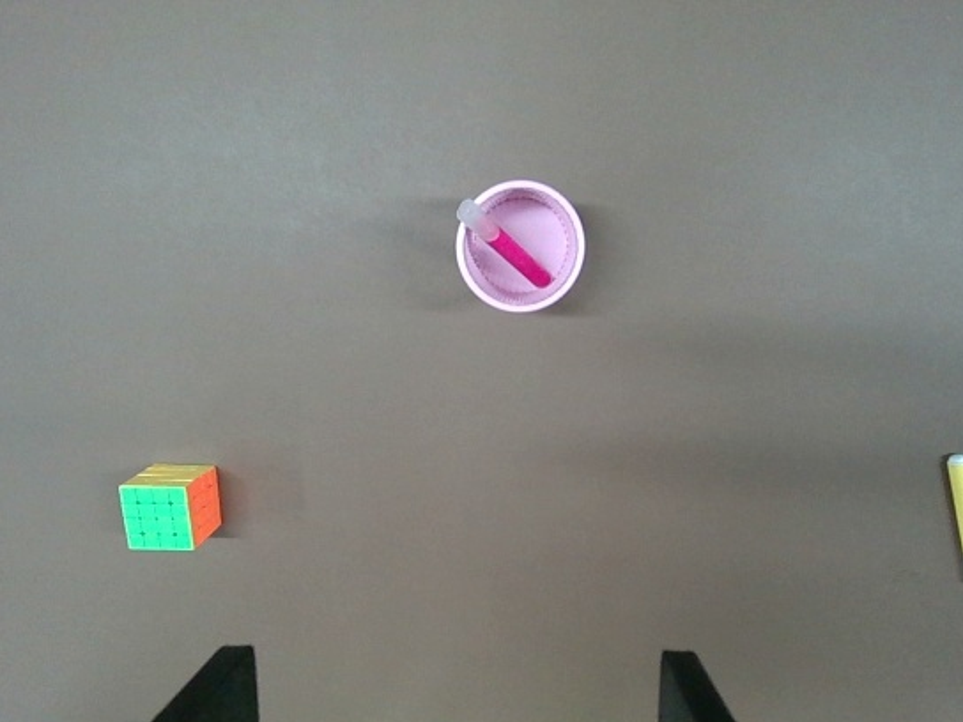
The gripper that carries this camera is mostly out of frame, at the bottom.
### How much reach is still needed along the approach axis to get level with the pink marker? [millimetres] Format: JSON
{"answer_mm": 313}

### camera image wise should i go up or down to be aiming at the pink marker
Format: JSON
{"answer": "up"}

